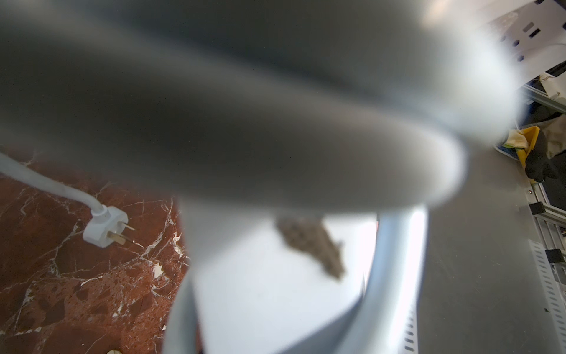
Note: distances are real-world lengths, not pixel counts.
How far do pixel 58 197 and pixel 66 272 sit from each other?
0.124 metres

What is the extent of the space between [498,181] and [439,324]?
0.463 meters

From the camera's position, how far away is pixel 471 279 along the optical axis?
1.429ft

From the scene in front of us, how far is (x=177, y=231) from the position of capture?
0.358 meters

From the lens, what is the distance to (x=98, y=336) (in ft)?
0.920

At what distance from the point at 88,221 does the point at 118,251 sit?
7.4 centimetres

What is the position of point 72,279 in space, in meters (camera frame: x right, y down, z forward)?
(-0.318, 0.147, 0.300)

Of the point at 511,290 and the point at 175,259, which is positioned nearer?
the point at 175,259

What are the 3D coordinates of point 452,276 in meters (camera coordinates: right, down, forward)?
(0.370, 0.204, 0.429)

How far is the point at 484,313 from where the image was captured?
0.409m

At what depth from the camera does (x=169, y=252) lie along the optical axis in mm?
342

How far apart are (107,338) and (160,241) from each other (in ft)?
0.434

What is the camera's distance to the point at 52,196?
340mm

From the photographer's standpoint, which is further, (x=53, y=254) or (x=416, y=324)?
(x=416, y=324)

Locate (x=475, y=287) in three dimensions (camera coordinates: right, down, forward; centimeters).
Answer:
(42.2, 22.6, 42.9)

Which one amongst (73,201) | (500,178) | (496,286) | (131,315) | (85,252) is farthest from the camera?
(500,178)

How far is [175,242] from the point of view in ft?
1.148

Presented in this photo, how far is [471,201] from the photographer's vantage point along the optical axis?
532 mm

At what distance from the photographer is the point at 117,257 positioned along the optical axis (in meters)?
0.323

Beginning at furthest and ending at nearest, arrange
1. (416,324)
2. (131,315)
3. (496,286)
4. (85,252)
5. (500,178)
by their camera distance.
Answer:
(500,178)
(496,286)
(416,324)
(85,252)
(131,315)

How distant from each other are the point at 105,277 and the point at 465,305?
0.673 m

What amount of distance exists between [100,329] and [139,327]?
0.169 ft
